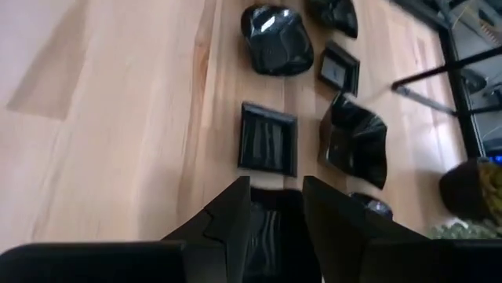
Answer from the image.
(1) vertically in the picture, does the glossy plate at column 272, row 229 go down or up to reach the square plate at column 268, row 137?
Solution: Up
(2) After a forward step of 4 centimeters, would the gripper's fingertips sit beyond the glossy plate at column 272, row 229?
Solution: No
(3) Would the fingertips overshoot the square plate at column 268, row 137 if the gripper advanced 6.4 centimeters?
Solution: No
